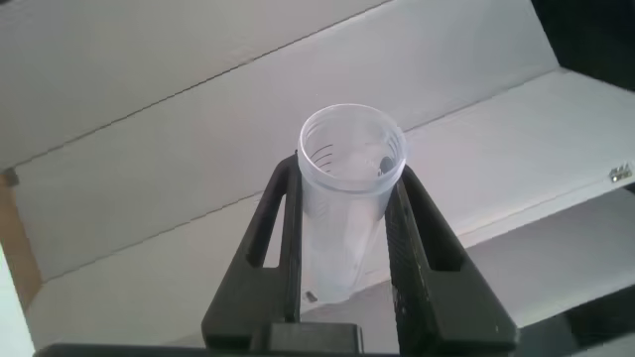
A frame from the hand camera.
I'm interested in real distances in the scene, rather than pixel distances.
The distance separating the spot at pixel <615, 109> and the spot at pixel <197, 135> is roughly 114 cm.
Relative to the camera, the spot at pixel <197, 135> sits at a depth of 101 cm.
The estimated depth of the spot at pixel <531, 124> from the camera is 86 cm.
Depth-wise, of the spot at pixel <491, 154> and the spot at pixel <271, 68>, the nearer is the spot at pixel <491, 154>.
